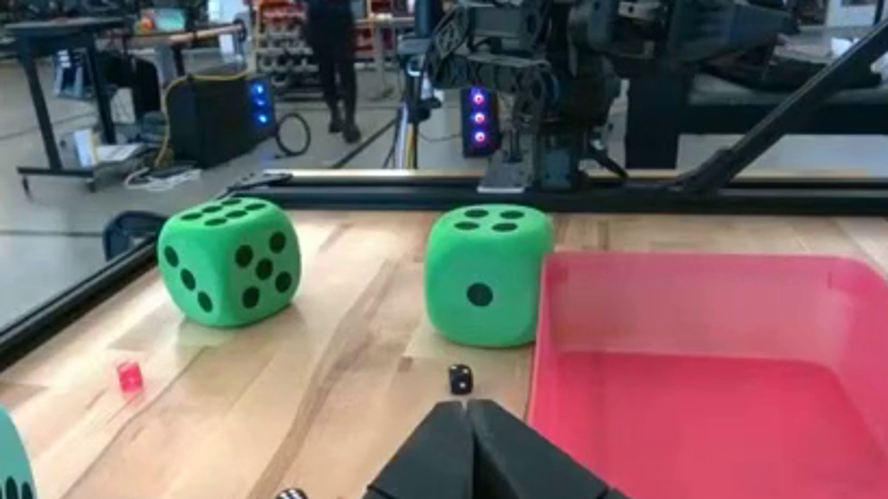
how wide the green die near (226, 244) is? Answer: 10.6 centimetres
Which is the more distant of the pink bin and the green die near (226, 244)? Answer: The green die
